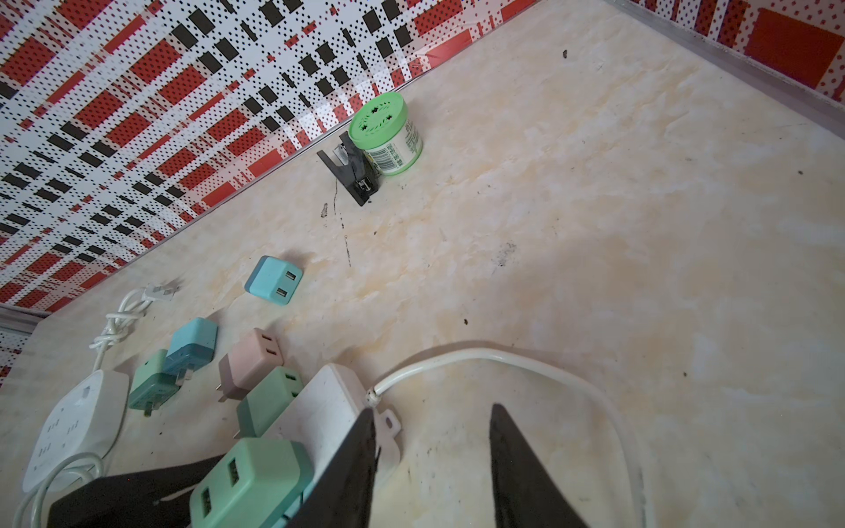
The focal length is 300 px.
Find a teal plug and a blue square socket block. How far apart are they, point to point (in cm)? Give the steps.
Teal plug: pixel (154, 386), depth ≈ 30.4 cm
Blue square socket block: pixel (274, 279), depth ≈ 29.8 cm
Offset in the image plane ≈ 16.5 cm
Depth offset = 30.4 - 29.8 = 0.6 cm
Distance = √(offset in the image plane² + depth offset²) = √(16.5² + 0.6²) = 16.5 cm
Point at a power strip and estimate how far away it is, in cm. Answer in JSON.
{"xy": [80, 427], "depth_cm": 31.3}
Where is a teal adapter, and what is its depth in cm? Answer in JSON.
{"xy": [274, 393], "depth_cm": 22.9}
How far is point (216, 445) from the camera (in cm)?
26.4
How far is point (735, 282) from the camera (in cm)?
16.2
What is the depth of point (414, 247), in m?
0.272
